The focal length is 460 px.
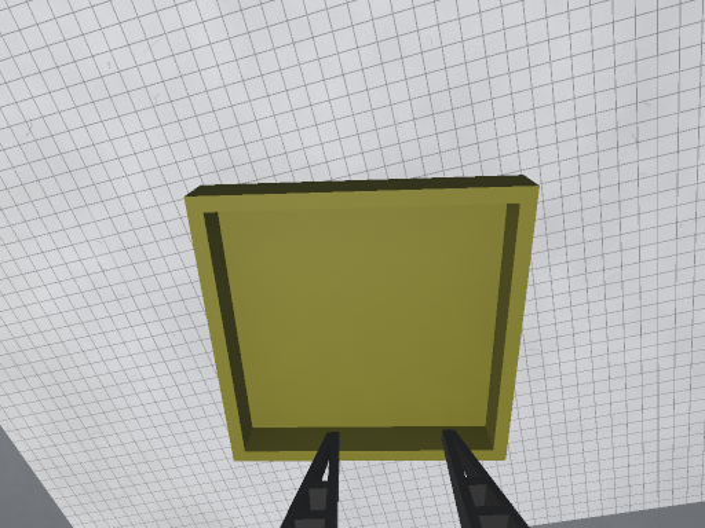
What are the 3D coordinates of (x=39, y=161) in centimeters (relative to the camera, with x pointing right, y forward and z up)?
(-15.2, 22.2, 5.0)

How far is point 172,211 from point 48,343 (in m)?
0.116

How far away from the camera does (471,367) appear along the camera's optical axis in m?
0.257

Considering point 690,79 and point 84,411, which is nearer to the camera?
point 690,79

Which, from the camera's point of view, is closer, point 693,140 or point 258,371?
point 693,140

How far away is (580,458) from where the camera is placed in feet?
0.935

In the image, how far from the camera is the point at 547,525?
1.433 m

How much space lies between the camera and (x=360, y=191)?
200 mm

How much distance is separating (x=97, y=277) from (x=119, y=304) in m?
0.019

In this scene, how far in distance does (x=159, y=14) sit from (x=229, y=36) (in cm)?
3.0

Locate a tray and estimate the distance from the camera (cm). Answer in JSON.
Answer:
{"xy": [365, 311], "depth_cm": 24.5}

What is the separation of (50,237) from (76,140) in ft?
0.181

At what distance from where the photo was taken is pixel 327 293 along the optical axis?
0.793ft

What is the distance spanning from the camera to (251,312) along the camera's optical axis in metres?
0.248

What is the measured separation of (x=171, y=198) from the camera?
227 mm

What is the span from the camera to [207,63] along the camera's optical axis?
20.2 cm

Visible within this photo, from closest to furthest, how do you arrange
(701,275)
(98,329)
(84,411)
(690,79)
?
(690,79) < (701,275) < (98,329) < (84,411)

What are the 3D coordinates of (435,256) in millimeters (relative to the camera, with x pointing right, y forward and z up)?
(42, 231, 4)
